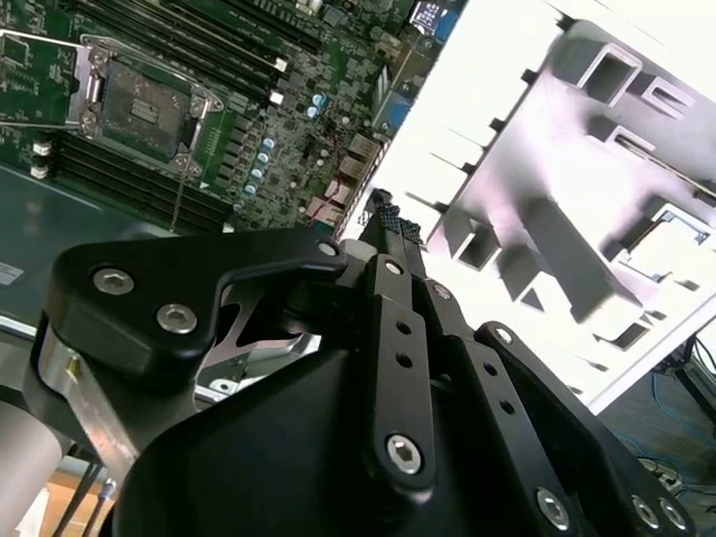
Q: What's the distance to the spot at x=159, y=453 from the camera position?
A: Looks like 5.6 cm.
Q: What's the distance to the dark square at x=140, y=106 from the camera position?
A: Looks like 32.2 cm.
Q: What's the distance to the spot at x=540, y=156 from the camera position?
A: Looks like 34.8 cm.
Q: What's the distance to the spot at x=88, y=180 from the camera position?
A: Looks like 35.4 cm.
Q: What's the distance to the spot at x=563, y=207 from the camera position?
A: Looks like 37.0 cm.
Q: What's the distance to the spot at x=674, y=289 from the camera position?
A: Looks like 41.6 cm.
